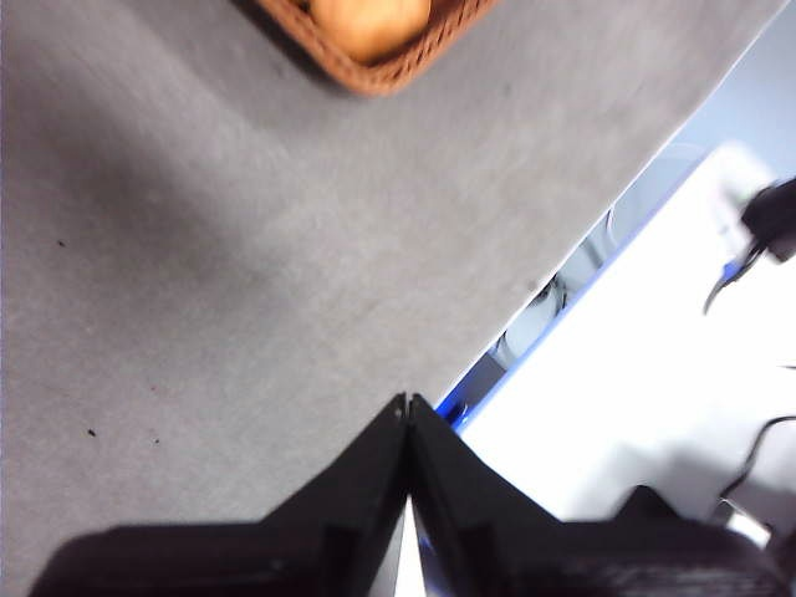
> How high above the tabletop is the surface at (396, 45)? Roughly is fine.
4 centimeters
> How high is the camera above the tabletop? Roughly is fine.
40 centimeters
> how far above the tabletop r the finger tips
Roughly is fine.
27 centimeters
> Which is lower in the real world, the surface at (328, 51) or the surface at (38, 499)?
The surface at (38, 499)
